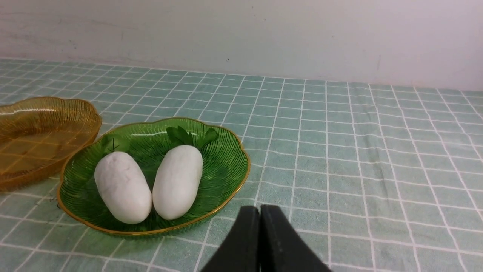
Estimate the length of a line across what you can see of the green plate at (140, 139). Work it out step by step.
Real span ≈ 24.6 cm
Edge pixels: (57, 192), (250, 164)
Apparent span = sqrt((250 - 57)^2 + (192 - 164)^2) = 195 px
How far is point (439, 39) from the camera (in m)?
0.705
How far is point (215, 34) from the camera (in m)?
0.800
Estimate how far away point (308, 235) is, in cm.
41.3
